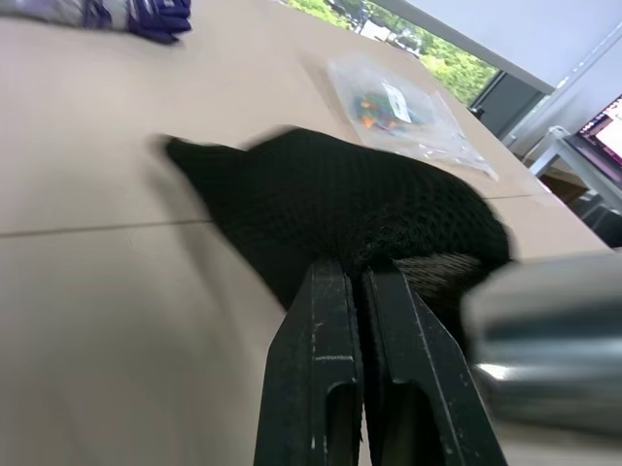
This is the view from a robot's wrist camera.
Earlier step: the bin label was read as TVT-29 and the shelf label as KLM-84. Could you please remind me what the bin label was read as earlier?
The bin label was read as TVT-29.
How far back from the lens is the spot at pixel 593,123? Tell me briefly.
Looks like 122.7 cm.
Distance of the spot at pixel 340,357 from the lens? Answer in a sentence.
I'd estimate 6.1 cm.
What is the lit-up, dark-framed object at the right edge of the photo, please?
A computer screen
i need the depth for the black drawstring pouch @ 330,194
Tell me briefly.
Close to 11.0 cm.
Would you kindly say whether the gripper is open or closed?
Closed
Tell me if the spot at pixel 351,232 is nearer to the camera than 13 cm.
Yes.
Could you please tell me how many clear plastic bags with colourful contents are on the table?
One
